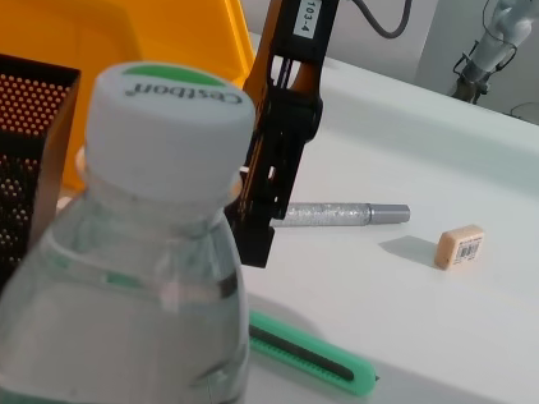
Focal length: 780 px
Input: How much distance separates the camera from the bottle (cm)? Digits only.
Output: 15.3
Input: How much jaw opening does the eraser require (cm)? Digits only.
Output: 3.2
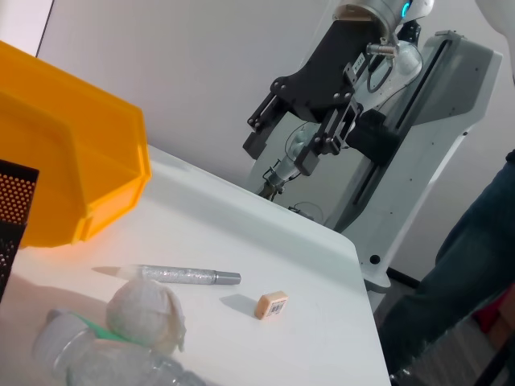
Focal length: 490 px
Input: How much distance separates the camera from the eraser (cm)? Digits only.
Output: 46.3
